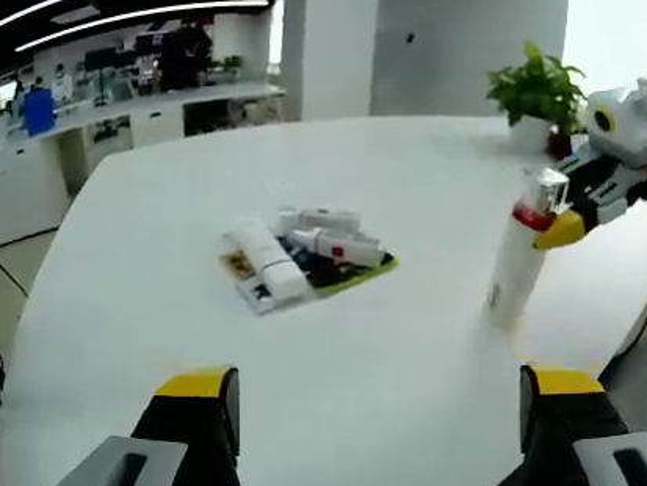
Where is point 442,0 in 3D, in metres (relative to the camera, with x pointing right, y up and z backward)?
(1.029, 2.263, -2.338)

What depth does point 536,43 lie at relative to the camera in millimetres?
1773

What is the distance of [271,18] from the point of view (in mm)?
4723

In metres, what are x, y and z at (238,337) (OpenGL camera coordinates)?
(-0.085, -0.093, -0.312)

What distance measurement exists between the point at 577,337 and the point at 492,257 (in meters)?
0.171

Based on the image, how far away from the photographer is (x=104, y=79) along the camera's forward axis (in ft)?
12.321

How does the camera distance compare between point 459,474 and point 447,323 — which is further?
point 447,323

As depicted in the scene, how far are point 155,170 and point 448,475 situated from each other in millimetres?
839

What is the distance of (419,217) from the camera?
522 mm

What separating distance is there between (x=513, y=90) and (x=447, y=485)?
1084 millimetres

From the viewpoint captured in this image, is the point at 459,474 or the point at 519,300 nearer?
the point at 459,474

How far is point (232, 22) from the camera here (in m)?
4.758

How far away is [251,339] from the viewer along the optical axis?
1.017ft

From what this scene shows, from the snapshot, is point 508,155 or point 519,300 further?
point 508,155

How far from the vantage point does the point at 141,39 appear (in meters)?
3.516

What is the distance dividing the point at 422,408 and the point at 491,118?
1.682 meters

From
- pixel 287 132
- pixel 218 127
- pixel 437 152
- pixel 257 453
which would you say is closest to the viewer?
pixel 257 453

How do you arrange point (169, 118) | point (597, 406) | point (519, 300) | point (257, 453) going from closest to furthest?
1. point (597, 406)
2. point (257, 453)
3. point (519, 300)
4. point (169, 118)

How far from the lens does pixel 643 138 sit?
0.578 feet

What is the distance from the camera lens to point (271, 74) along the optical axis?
12.961ft

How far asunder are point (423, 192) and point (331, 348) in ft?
1.357

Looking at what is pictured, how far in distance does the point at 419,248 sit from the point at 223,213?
0.319 meters

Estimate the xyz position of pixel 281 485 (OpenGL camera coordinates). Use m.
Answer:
(-0.036, -0.169, -0.187)
